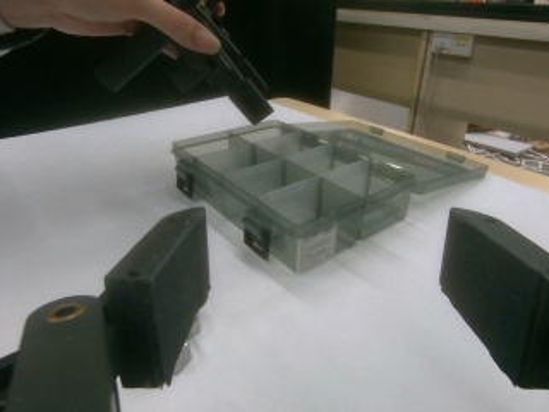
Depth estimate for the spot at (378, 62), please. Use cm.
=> 180.3
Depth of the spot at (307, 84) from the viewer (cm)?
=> 151.1
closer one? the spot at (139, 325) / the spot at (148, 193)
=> spot at (139, 325)
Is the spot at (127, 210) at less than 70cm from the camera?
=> Yes.
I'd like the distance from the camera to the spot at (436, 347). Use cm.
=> 20.6
